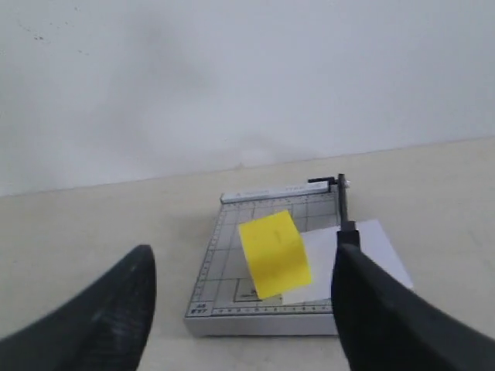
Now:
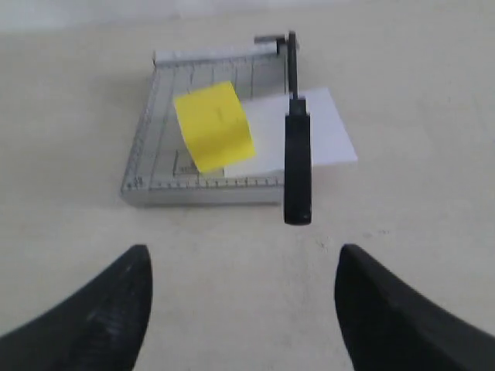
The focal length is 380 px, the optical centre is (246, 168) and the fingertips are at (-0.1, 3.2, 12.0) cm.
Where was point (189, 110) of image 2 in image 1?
[251, 232]
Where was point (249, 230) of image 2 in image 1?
[308, 364]
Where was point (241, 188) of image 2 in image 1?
[299, 314]
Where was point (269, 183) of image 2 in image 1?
[326, 310]
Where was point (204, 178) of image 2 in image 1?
[263, 305]
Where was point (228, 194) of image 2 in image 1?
[286, 320]
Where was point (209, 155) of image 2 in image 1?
[269, 278]
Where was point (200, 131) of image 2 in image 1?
[261, 251]
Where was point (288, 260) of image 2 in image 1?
out of view
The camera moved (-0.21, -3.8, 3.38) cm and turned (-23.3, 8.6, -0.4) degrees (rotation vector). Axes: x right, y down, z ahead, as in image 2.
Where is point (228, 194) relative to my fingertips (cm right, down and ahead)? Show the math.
In image 1: (286, 320)
Lens distortion: small
With the camera's turn undone = (286, 320) rotated by (23.3, -8.6, 0.4) degrees = (227, 158)
Disparity in y = 158 - 194 = -36 px
Pixels from centre = 158 - 168 = -10 px
Depth = (focal length * move down - pixels from centre * move ahead) / disparity = (380 * (-3.8) - (-10) * 3.38) / (-36) = (-1444 - (-33.8)) / (-36) = -1410.2 / (-36) = 39.2 cm
Right of the camera = (x - centre x) * depth / focal length = (228 - 246) * 39.2 / 380 = -1.9 cm
Down from the camera = (y - centre y) * depth / focal length = (194 - 168) * 39.2 / 380 = 2.7 cm
Offset = (right, down, depth) - fingertips = (-1.9, 2.7, 39.2) - (-0.1, 3.2, 12.0) = (-1.8, -0.5, 27.2) cm
Between the fingers? no
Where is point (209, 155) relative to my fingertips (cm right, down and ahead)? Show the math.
In image 1: (269, 278)
Lens distortion: small
With the camera's turn undone = (269, 278) rotated by (23.3, -8.6, 0.4) degrees = (211, 120)
Disparity in y = 120 - 155 = -35 px
Pixels from centre = 120 - 168 = -48 px
Depth = (focal length * move down - pixels from centre * move ahead) / disparity = (380 * (-3.8) - (-48) * 3.38) / (-35) = (-1444 - (-162.24)) / (-35) = -1281.76 / (-35) = 36.6 cm
Right of the camera = (x - centre x) * depth / focal length = (209 - 246) * 36.6 / 380 = -3.6 cm
Down from the camera = (y - centre y) * depth / focal length = (155 - 168) * 36.6 / 380 = -1.3 cm
Offset = (right, down, depth) - fingertips = (-3.6, -1.3, 36.6) - (-0.1, 3.2, 12.0) = (-3.5, -4.5, 24.6) cm
Between the fingers? no
